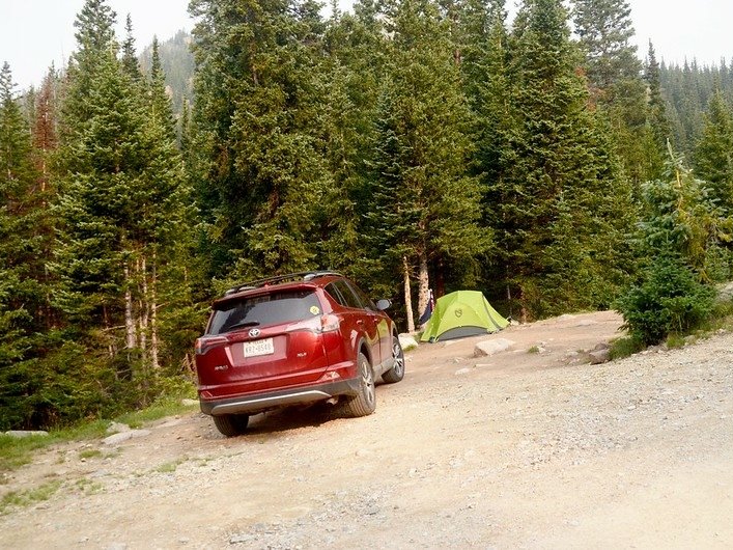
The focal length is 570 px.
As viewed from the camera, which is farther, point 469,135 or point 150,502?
point 469,135

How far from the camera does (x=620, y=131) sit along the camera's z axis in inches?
1603

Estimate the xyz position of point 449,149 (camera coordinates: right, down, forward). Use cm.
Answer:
(366, -551, 2520)

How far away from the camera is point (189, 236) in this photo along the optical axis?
2162 centimetres

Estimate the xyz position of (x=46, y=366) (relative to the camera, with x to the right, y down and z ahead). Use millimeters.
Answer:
(-10366, 2971, 18824)

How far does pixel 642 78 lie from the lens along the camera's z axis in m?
51.2

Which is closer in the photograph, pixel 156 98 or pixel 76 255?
pixel 76 255

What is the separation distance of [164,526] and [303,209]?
17.6 metres

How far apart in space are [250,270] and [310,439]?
1501 centimetres

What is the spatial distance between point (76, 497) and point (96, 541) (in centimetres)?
160

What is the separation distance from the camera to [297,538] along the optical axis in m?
3.91

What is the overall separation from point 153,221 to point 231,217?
438cm

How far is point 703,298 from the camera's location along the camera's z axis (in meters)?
8.98

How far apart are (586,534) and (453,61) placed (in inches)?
1361

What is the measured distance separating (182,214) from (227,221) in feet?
10.2

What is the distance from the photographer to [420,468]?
5.11m

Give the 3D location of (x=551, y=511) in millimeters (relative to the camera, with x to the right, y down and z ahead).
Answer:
(1197, 1529, 3688)

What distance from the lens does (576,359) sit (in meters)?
10.2

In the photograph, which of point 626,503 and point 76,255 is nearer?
point 626,503

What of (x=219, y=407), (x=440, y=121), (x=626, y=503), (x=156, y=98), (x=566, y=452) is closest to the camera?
(x=626, y=503)

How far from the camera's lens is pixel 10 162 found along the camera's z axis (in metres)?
22.5

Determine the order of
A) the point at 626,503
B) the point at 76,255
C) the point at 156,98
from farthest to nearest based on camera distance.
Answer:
the point at 156,98 → the point at 76,255 → the point at 626,503

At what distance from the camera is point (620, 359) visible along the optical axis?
8966 millimetres
